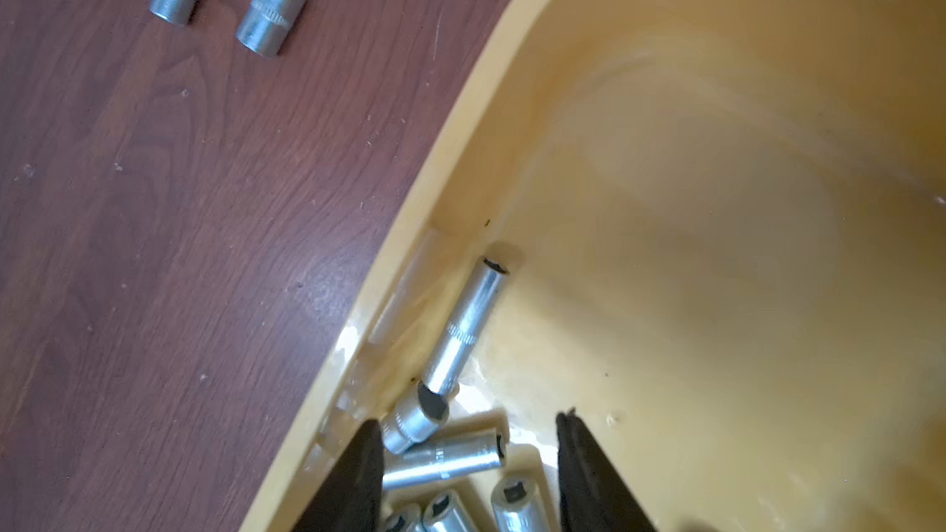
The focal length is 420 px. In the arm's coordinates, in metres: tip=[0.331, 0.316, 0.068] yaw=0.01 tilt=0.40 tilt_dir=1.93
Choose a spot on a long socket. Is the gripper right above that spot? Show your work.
Long socket: pixel (489, 275)
Going straight down, the gripper lands at: (502, 347)
Offset right in the picture ~ -0.004 m
Offset up in the picture ~ 0.025 m
Picture right, in the arm's axes = (cos(yaw), sin(yaw)) = (cos(0.01), sin(0.01)) = (1.000, 0.010)
Picture up, in the arm's axes = (-sin(yaw), cos(yaw)) = (-0.010, 1.000)
Move = offset right * picture right + offset up * picture up = -0.004 * (1.000, 0.010) + 0.025 * (-0.010, 1.000) = (-0.004, 0.025) m
Goal = tip + move = (0.331, 0.316) + (-0.004, 0.025) = (0.327, 0.341) m
Distance to move = sqrt((-0.004)**2 + 0.025**2) = 0.025 m
Lined up (within 0.02 m)? 0.025 >= 0.02, so no
